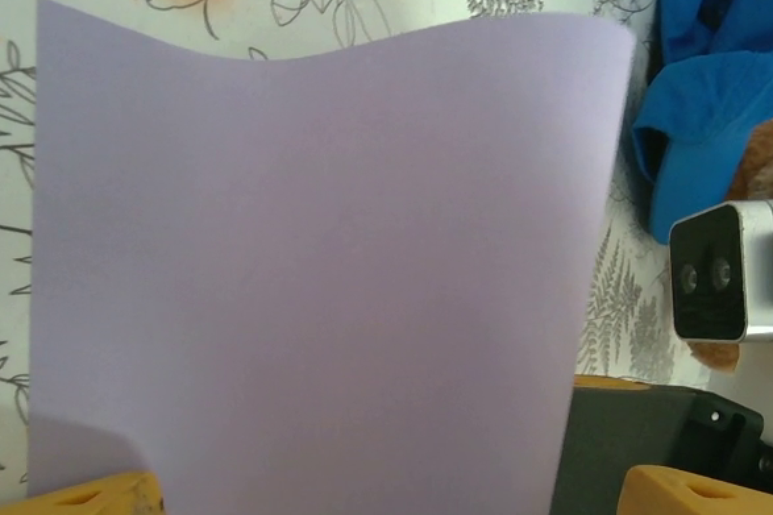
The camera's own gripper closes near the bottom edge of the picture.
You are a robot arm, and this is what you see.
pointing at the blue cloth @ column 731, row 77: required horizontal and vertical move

Approximately 0.143 metres to the right and 0.065 metres up.

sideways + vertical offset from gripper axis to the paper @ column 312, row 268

About 0.015 metres to the left and 0.033 metres up.

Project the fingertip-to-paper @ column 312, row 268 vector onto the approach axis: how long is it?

0.027 metres in the pointing direction.

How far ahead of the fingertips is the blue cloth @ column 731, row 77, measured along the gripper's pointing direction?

0.164 metres forward.

